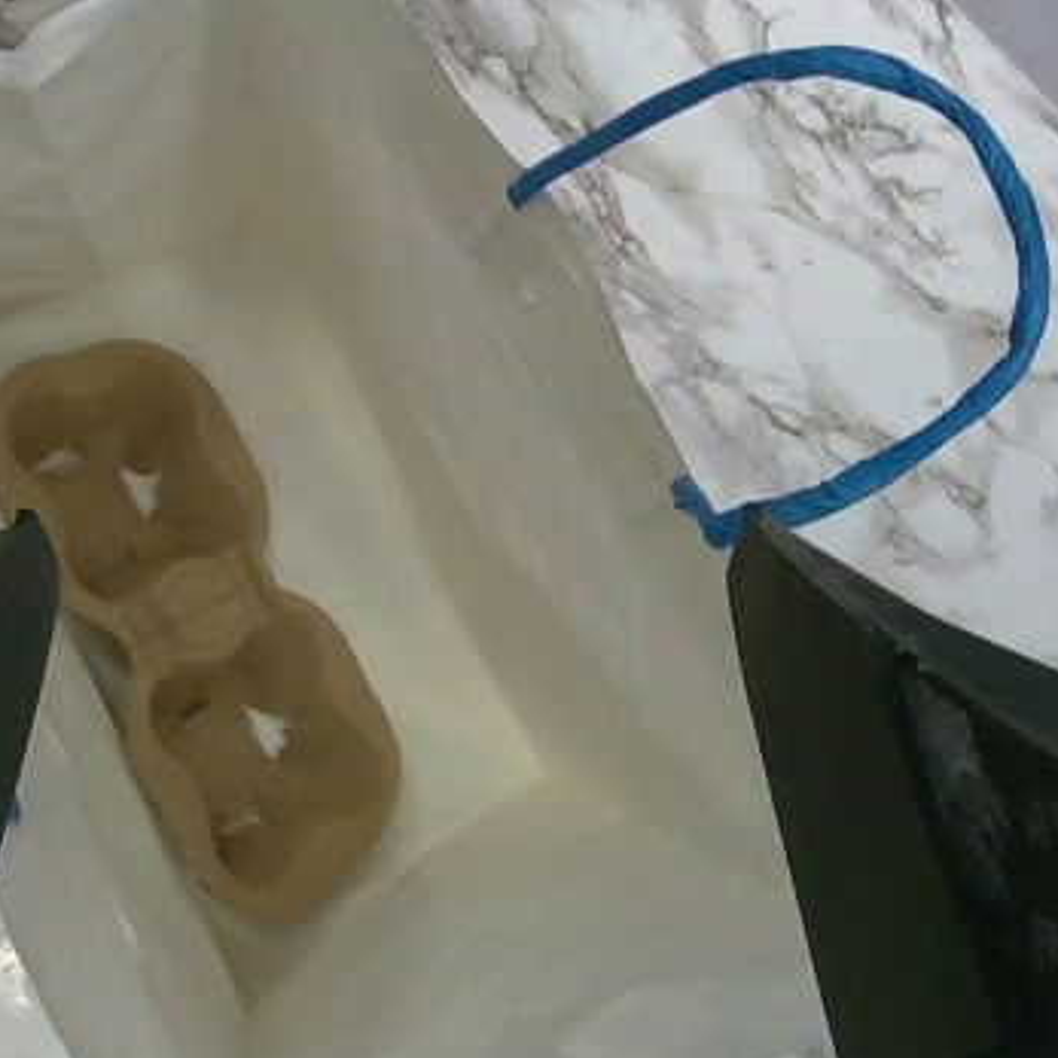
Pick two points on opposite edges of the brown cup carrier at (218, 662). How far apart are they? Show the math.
True size ≈ 21.9 cm
Opposite edges: (59, 357), (335, 887)
Size in pixels = sqrt((335 - 59)^2 + (887 - 357)^2) = 598 px
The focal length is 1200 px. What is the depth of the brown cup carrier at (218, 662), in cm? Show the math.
Depth = focal length * true size / size in pixels = 1200 * 21.9 / 598 = 43.9 cm
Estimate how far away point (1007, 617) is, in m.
0.56
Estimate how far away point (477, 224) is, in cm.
28.2
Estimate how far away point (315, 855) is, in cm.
43.1
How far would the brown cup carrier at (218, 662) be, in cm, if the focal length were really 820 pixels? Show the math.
Depth = focal length * true size / size in pixels = 820 * 21.9 / 598 = 30.0 cm
